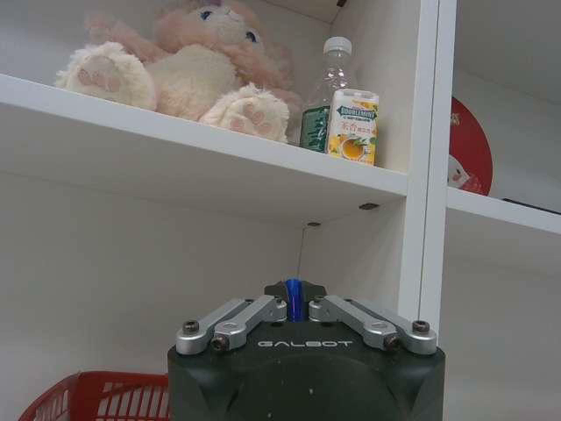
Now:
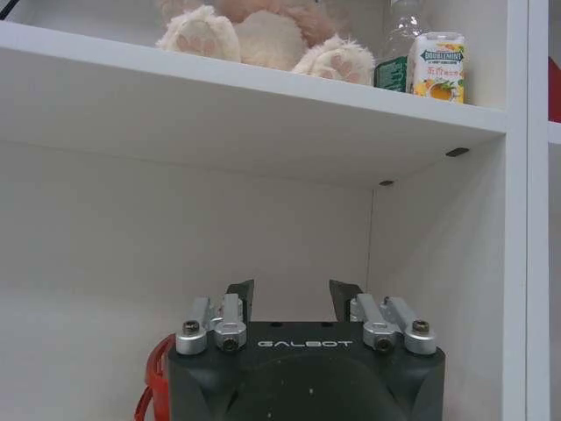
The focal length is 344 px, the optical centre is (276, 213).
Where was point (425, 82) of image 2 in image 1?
[339, 136]
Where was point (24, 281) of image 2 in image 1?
out of view
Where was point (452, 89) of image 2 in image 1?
[364, 145]
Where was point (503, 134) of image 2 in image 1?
[404, 197]
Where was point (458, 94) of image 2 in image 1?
[369, 151]
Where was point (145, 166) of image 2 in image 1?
[62, 189]
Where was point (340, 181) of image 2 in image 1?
[269, 219]
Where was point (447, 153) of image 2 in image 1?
[360, 207]
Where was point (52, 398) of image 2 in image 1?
out of view
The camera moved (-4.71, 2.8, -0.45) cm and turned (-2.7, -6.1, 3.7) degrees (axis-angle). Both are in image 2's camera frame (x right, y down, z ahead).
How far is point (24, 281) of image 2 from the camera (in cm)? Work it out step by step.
Same point in image 1: out of view, so can't triangulate
Estimated depth ~ 40.8 cm
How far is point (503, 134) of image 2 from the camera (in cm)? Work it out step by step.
Same point in image 1: (404, 197)
Lens distortion: small
Corrected for the turn = (404, 197) rotated by (2.7, 6.1, -3.7) degrees = (446, 170)
Parallax in x = 446 - 503 = -57 px
Pixels from centre = 446 - 276 = 170 px
Depth = (focal length * move right - pixels from centre * move ahead) / parallax = (344 * (-4.71) - 170 * (-0.45)) / (-57) = (-1620.24 - (-76.5)) / (-57) = -1543.74 / (-57) = 27.1 cm
